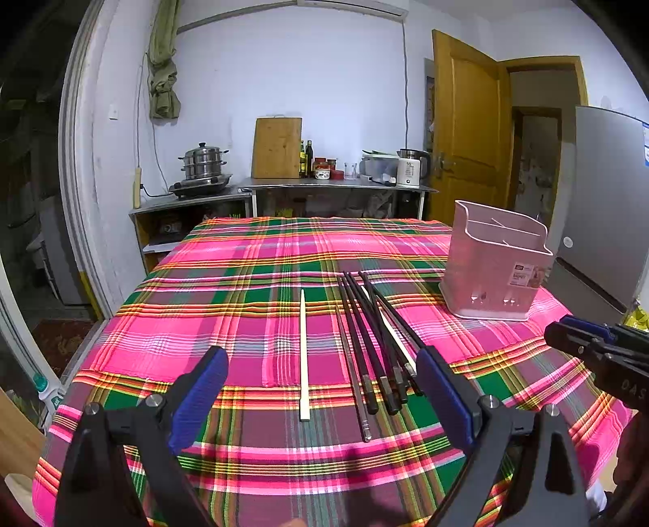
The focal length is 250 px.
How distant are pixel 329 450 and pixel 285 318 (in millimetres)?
168

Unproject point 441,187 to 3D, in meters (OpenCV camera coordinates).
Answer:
(0.808, -0.613, 1.458)

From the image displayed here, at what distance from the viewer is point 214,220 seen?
674 millimetres

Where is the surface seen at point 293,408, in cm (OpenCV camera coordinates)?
(-2.2, 10.7, 18.6)

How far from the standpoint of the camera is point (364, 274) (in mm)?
387

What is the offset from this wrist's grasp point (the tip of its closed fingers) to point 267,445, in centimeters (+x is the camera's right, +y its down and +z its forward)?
(-4.0, 8.9, 2.3)

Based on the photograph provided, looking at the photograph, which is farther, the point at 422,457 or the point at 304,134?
the point at 304,134

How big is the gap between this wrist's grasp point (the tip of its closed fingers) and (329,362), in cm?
11.4

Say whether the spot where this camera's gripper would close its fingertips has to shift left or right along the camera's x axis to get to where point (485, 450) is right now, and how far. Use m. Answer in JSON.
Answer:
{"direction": "right", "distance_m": 0.044}

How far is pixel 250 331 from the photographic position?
270mm

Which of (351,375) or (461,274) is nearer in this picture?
(351,375)

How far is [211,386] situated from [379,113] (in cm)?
193.3

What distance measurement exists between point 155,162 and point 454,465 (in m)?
1.868

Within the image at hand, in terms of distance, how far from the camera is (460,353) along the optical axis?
0.233 metres

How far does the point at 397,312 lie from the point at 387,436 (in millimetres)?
166

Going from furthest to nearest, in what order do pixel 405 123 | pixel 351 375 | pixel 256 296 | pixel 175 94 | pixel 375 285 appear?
pixel 405 123
pixel 175 94
pixel 375 285
pixel 256 296
pixel 351 375

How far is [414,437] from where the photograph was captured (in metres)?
0.158

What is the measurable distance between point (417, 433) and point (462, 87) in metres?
1.952

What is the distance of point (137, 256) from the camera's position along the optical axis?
1175mm

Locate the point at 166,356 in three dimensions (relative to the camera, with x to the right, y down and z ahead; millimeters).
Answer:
(-164, 83, 222)

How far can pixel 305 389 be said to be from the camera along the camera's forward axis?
201 mm

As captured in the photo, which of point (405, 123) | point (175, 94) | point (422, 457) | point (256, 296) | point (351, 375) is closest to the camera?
point (422, 457)

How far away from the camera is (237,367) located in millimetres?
221

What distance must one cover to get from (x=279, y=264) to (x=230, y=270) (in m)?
0.083

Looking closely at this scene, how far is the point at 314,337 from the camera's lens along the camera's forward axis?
10.44 inches

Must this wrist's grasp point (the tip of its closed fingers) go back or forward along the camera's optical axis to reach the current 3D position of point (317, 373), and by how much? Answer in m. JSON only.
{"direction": "forward", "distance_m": 0.091}

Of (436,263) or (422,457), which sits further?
(436,263)
